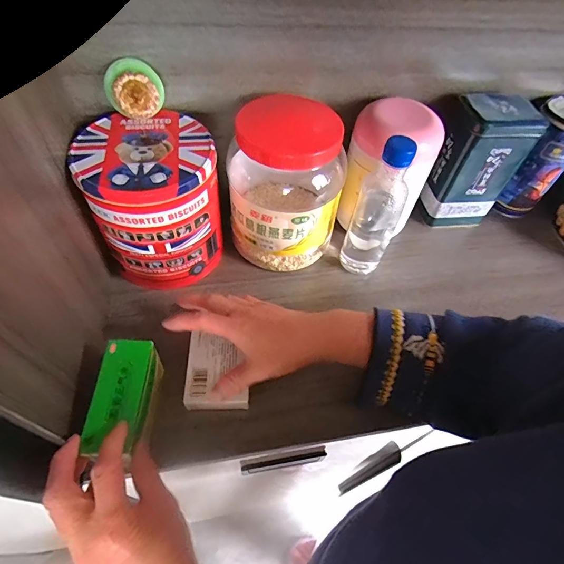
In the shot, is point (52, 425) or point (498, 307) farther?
point (498, 307)

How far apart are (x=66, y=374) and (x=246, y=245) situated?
0.828 feet

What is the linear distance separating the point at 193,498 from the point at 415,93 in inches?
45.78

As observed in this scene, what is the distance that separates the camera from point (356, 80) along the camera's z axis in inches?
17.60

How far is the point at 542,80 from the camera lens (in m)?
0.507

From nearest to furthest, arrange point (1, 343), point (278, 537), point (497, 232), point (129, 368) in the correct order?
point (1, 343), point (129, 368), point (497, 232), point (278, 537)

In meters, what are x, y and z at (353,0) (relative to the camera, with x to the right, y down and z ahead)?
(0.074, -0.288, 0.377)

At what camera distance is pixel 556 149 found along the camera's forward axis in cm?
51.4

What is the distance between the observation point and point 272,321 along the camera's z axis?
36.9cm

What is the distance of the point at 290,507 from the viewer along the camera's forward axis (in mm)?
1126

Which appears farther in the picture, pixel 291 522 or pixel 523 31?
pixel 291 522

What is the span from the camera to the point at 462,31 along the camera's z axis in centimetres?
42.6

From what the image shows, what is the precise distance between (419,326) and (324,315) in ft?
0.305

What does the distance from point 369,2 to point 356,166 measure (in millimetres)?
166

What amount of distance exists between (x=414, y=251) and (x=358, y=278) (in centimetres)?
10.5

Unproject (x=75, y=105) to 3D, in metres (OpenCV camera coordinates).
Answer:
(-0.231, -0.198, 0.412)

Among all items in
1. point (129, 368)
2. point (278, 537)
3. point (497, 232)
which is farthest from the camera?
point (278, 537)

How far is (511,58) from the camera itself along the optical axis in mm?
471

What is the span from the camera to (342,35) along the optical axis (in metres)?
0.404

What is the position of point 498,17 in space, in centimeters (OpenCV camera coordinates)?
(25.4, -30.9, 43.0)

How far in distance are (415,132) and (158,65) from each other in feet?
0.991

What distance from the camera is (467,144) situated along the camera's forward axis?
46.0cm
